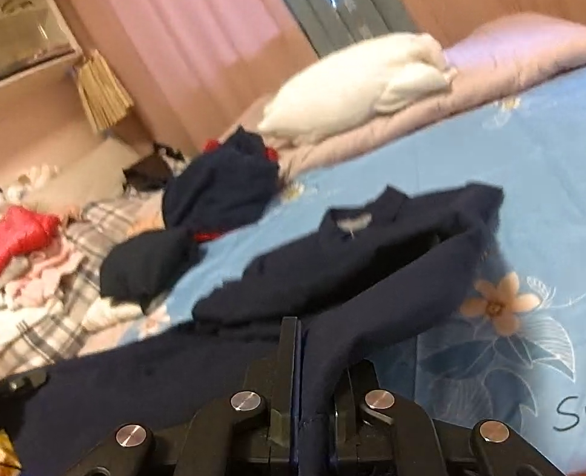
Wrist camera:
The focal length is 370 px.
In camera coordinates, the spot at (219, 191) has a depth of 0.99 m.
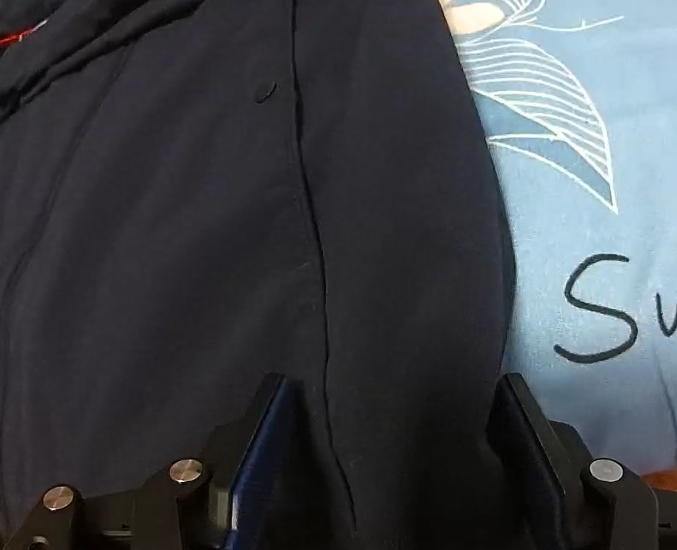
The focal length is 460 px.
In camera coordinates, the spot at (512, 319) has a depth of 0.11 m.
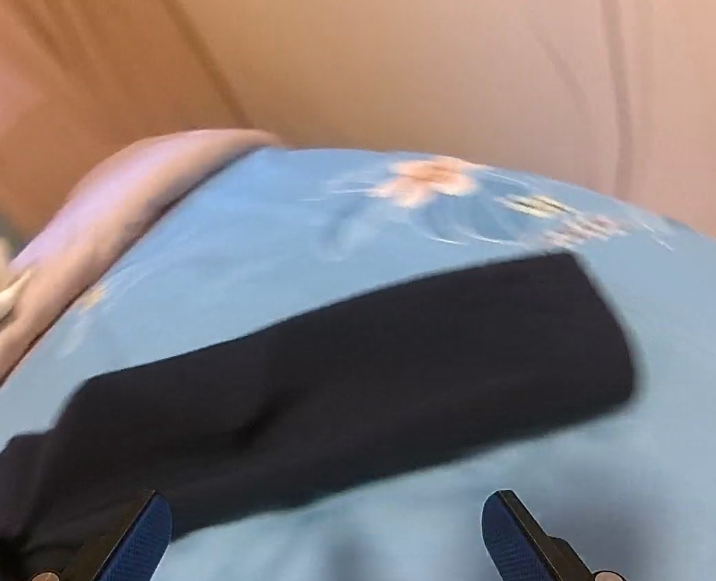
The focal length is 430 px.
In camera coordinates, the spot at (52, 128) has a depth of 1.05 m.
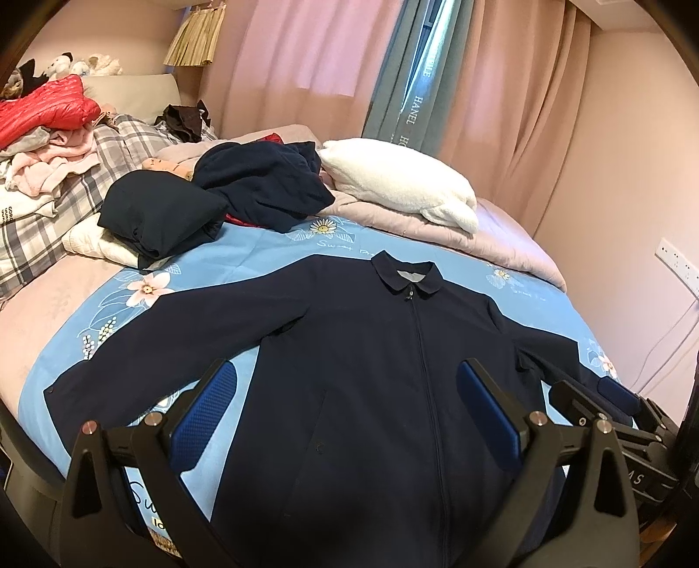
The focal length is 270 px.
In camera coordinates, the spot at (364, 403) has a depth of 0.33 m.
